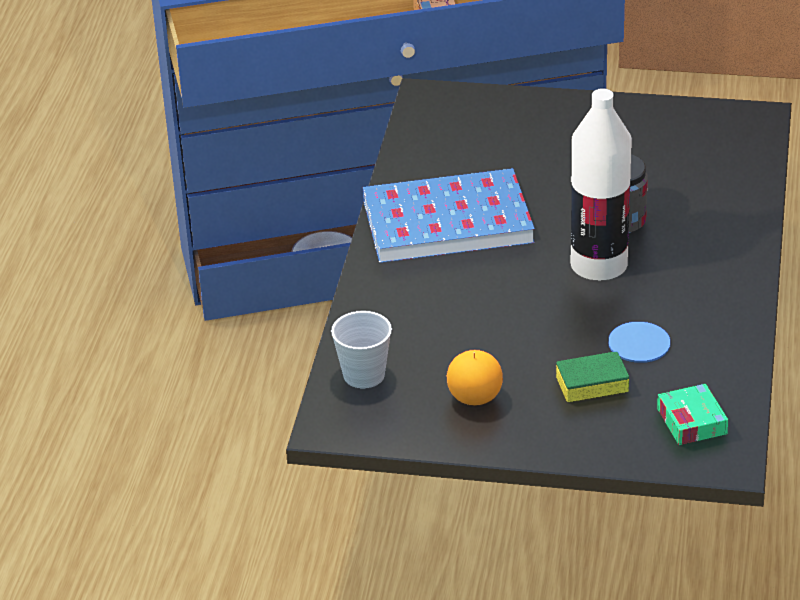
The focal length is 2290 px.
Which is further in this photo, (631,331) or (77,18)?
(77,18)

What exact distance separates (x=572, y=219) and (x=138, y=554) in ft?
4.182

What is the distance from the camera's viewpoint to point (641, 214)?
3602mm

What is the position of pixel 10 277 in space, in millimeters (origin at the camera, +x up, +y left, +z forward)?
(49, 852, 5016)

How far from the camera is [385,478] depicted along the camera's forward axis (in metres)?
4.466

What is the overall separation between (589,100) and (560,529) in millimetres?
882

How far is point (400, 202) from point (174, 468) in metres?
1.079

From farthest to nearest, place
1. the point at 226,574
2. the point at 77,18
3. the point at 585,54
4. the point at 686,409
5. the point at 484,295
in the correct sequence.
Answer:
the point at 77,18
the point at 585,54
the point at 226,574
the point at 484,295
the point at 686,409

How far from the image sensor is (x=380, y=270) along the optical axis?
3564 millimetres

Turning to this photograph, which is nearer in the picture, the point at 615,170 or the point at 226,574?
the point at 615,170

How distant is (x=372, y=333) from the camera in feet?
11.024

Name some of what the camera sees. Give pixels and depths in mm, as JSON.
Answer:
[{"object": "coaster", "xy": [639, 342], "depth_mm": 3398}, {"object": "book", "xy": [447, 215], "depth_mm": 3624}]

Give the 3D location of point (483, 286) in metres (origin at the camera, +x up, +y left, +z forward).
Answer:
(0.021, -0.128, 3.523)

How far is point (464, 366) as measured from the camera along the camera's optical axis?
128.57 inches

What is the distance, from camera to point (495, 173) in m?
3.710

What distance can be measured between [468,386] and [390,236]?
0.411 metres

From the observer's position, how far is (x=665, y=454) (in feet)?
10.529

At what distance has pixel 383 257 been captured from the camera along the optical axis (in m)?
3.577
